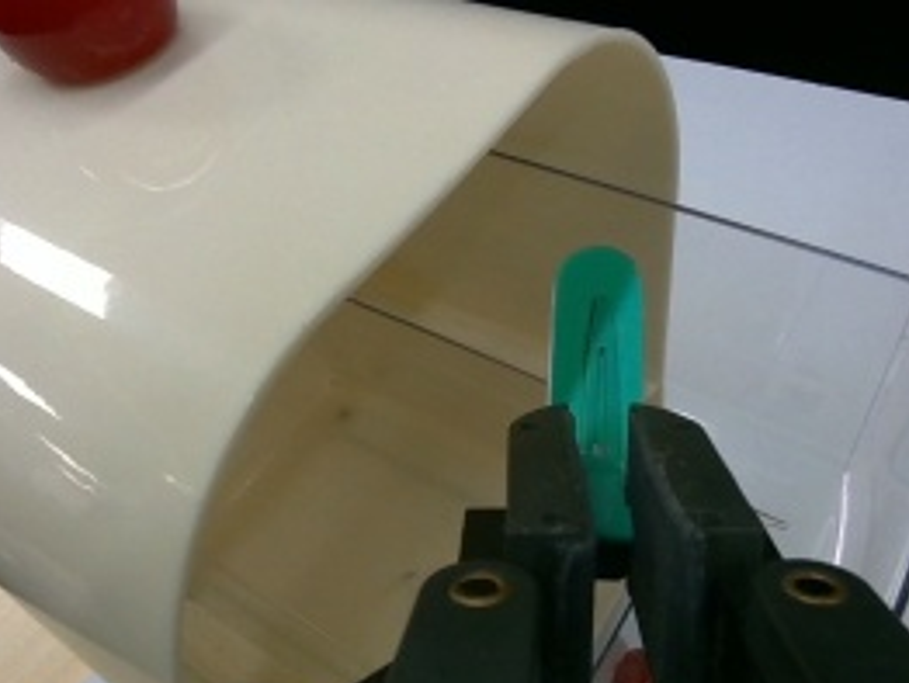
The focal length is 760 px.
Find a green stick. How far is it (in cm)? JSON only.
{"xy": [601, 348], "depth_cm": 12.2}
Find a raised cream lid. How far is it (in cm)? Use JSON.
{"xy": [237, 310], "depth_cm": 7.7}
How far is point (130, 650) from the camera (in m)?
0.080
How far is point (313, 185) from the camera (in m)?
0.085
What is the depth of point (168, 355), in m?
0.077
